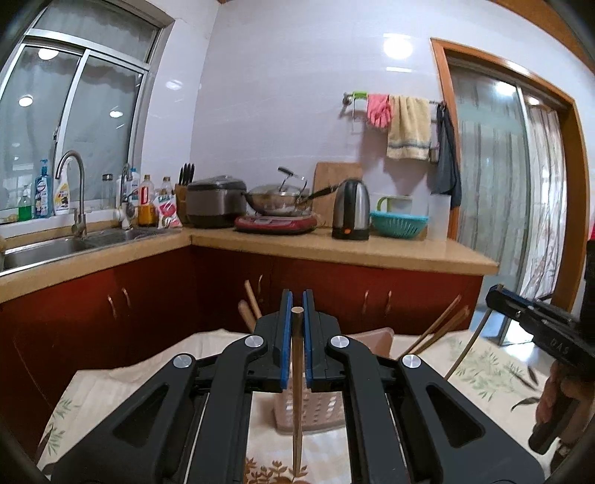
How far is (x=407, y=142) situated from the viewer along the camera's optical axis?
961 millimetres

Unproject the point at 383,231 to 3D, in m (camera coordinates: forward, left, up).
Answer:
(0.958, -0.372, 0.039)

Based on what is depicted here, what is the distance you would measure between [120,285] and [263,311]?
0.508m

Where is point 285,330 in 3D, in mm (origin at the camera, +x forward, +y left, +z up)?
(86, 5, -35)

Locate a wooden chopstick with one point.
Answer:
(296, 390)

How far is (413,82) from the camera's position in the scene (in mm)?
972

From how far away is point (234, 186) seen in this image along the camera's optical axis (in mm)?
1031

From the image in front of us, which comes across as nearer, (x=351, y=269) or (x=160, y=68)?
(x=351, y=269)

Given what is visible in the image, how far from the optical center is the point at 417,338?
1.762 feet

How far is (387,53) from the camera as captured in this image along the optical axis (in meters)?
0.976

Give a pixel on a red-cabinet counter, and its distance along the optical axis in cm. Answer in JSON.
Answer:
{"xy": [334, 249], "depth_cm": 68.7}

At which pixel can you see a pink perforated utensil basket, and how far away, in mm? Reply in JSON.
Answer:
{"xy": [316, 413], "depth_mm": 250}

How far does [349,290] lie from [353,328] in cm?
14.1

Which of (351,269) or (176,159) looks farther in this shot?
(176,159)

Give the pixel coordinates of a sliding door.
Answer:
[494,185]

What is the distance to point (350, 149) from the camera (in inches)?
45.68

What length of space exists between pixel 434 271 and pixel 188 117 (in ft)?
5.752

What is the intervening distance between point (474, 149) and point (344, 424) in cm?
168.8

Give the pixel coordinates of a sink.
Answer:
(44, 249)

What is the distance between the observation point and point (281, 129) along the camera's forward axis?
4.114ft

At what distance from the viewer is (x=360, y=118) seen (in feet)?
3.645

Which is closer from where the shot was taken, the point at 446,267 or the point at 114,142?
the point at 446,267
